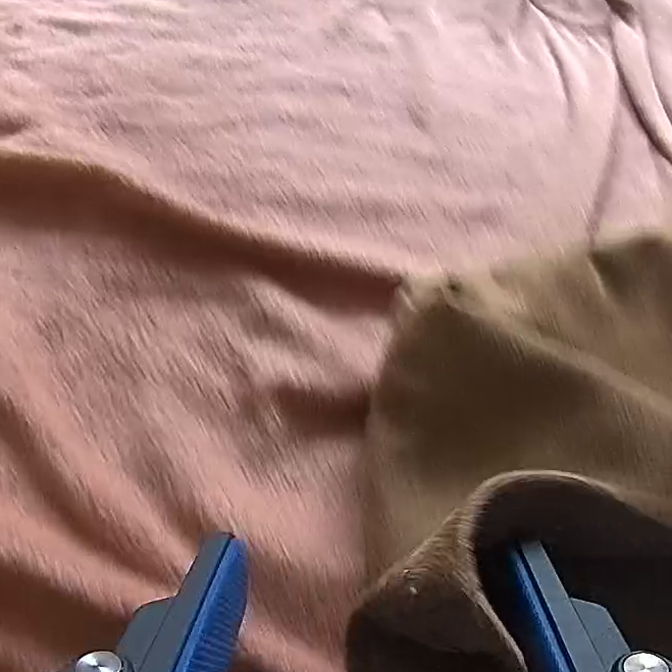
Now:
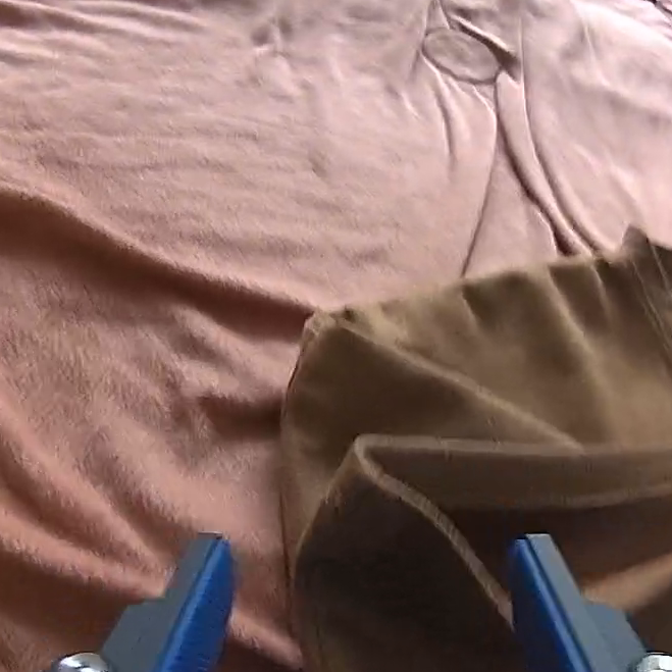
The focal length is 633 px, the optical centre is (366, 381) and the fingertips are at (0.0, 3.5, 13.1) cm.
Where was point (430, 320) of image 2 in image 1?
[552, 290]
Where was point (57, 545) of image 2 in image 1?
[92, 561]
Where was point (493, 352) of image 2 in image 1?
[626, 327]
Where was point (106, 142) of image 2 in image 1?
[176, 103]
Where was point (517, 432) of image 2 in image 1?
[655, 424]
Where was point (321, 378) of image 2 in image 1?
[419, 363]
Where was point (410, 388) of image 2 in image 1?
[527, 373]
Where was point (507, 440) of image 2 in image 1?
[643, 434]
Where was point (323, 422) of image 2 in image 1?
[419, 417]
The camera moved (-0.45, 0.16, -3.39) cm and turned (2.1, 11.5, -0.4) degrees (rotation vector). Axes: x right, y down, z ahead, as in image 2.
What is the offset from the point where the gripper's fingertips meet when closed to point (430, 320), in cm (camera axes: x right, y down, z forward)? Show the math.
In image 1: (552, 290)
Lens distortion: too large to triangulate
Depth ≈ 21.0 cm
Right of the camera = (x - centre x) · depth / focal length = (430 - 366) · 21.0 / 633 = 2.1 cm
Down from the camera = (y - centre y) · depth / focal length = (320 - 381) · 21.0 / 633 = -2.0 cm
Offset = (right, down, depth) - fingertips = (2.1, -2.0, 21.0) - (0.0, 3.5, 13.1) = (2.1, -5.5, 7.9) cm
Between the fingers? no
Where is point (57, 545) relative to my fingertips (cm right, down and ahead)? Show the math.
In image 1: (92, 561)
Lens distortion: large, but it mostly cancels out here
With the camera's turn undone = (92, 561) rotated by (-2.1, -11.5, 0.4) degrees = (-82, 607)
Disparity in x = -82 - 57 = -139 px
Pixels from centre = -82 - 366 = -448 px
Depth = (focal length · move right - pixels from centre · move ahead) / disparity = (633 · (-0.45) - (-448) · (-3.39)) / (-139) = (-284.85 - 1518.72) / (-139) = -1803.57 / (-139) = 13.0 cm
Right of the camera ≈ -7.2 cm
Down from the camera ≈ 3.7 cm
Offset = (right, down, depth) - fingertips = (-7.2, 3.7, 13.0) - (0.0, 3.5, 13.1) = (-7.2, 0.2, -0.1) cm
Between the fingers? no
